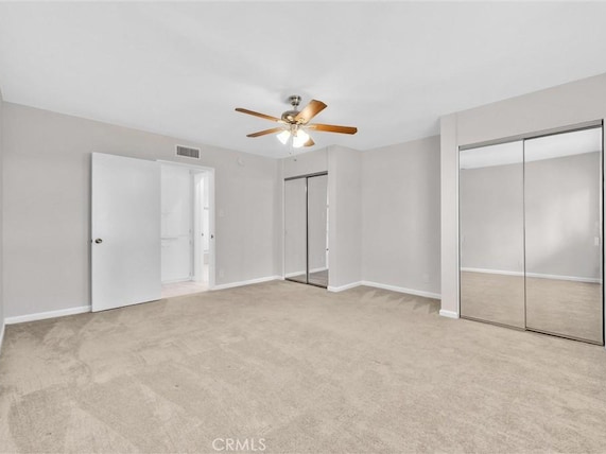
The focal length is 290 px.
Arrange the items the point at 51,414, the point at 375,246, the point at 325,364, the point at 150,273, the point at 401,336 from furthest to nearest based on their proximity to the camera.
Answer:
the point at 375,246, the point at 150,273, the point at 401,336, the point at 325,364, the point at 51,414

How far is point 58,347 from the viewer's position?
2883 mm

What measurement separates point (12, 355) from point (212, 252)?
2.88 meters

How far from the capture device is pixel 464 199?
359 centimetres

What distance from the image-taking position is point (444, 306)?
373 centimetres

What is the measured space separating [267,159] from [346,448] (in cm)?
542

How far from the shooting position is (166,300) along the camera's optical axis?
182 inches

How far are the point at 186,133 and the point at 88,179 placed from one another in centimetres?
147

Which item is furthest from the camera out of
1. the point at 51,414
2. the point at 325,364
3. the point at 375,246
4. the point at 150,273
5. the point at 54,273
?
the point at 375,246

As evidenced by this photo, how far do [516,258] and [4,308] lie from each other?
596 cm

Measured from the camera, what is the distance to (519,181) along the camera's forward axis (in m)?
3.29

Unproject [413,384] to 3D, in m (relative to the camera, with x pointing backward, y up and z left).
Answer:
(-2.12, -1.16, -0.82)

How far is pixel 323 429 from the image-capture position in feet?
5.54

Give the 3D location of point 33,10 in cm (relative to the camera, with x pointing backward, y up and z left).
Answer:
(-203, 145, 180)

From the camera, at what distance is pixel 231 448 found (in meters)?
1.56

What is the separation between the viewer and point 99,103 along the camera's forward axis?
3528 millimetres

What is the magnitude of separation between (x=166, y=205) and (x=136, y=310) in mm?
2728

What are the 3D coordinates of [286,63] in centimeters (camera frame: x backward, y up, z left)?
(-254, 142, 14)

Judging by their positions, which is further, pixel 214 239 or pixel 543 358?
pixel 214 239

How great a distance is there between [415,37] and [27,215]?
4.59 m

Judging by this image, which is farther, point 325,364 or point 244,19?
point 325,364

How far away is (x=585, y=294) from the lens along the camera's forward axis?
286 cm

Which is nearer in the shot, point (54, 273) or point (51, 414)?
point (51, 414)
